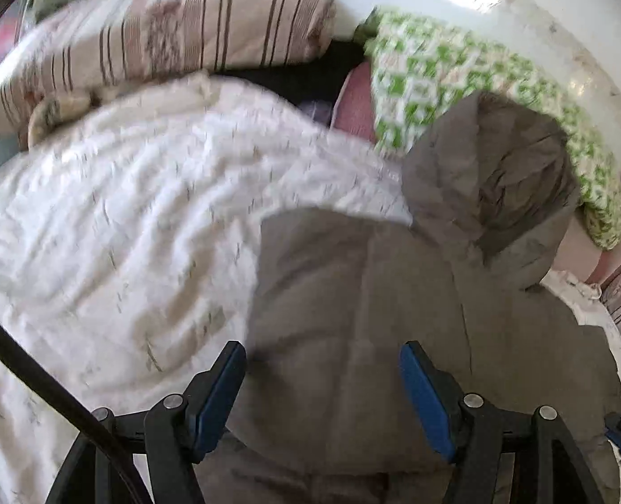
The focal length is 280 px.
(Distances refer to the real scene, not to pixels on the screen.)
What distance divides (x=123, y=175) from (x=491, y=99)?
0.44 meters

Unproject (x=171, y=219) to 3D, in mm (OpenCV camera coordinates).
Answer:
(-130, -32, 234)

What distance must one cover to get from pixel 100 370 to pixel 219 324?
0.09 m

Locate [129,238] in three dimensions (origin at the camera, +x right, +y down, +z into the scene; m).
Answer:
(-0.162, -0.015, 0.208)

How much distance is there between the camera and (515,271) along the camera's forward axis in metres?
0.28

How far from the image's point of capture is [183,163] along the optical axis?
0.29 metres

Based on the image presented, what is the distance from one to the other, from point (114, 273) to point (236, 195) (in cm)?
14.9

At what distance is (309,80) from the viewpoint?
0.43m

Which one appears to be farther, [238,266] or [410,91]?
[410,91]

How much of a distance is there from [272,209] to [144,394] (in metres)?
0.22

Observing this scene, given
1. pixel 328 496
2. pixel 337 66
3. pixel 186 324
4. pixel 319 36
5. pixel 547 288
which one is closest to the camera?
pixel 328 496

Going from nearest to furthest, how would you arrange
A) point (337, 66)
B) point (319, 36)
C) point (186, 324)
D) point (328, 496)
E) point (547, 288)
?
1. point (328, 496)
2. point (186, 324)
3. point (547, 288)
4. point (319, 36)
5. point (337, 66)

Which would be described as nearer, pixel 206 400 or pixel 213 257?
pixel 206 400

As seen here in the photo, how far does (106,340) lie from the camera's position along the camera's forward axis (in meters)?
0.14

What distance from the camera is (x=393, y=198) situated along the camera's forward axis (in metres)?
0.39

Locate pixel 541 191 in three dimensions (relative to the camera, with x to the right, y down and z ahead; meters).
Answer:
(0.339, -0.099, 0.296)

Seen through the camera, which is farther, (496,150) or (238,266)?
(496,150)

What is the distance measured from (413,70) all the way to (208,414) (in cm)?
44.2

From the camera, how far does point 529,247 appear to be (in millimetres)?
293

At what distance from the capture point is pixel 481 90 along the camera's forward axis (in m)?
0.23

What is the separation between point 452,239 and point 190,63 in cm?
46.7

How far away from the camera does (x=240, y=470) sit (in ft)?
0.32

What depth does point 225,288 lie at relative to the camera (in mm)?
204
